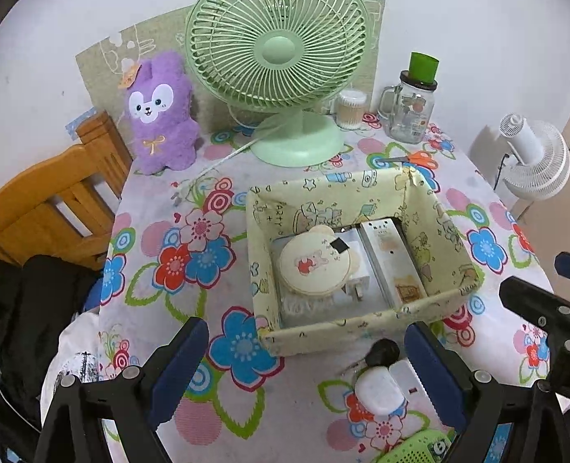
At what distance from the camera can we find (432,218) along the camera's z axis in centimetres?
23.8

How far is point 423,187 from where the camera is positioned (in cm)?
25.0

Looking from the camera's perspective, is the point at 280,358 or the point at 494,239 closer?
the point at 280,358

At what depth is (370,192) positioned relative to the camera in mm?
274

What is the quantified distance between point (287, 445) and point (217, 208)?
12.90 inches

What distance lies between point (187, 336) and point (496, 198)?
1.743 ft

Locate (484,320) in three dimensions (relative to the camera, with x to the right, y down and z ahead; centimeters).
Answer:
(25.8, 11.2, 23.9)

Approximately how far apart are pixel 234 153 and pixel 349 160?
208 millimetres

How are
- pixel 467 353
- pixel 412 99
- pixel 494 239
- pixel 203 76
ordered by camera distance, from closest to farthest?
pixel 467 353 → pixel 203 76 → pixel 494 239 → pixel 412 99

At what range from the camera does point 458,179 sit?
15.31 inches

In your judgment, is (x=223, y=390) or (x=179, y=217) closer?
(x=223, y=390)

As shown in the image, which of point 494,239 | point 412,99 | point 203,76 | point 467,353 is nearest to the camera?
point 467,353

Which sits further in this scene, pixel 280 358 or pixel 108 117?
pixel 108 117

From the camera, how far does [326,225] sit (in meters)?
0.279

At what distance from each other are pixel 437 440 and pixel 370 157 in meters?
0.444

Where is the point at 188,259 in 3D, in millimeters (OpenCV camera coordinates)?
(-132, 37, 327)

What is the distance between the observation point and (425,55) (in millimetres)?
327

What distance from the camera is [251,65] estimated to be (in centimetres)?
24.0

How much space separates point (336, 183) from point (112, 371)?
36.3 centimetres

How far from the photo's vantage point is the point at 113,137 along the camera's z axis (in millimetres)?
406

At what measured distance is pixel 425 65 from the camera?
318 mm

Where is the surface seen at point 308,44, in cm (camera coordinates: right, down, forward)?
(2.0, -20.2, 21.7)

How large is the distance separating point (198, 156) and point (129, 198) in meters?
0.155
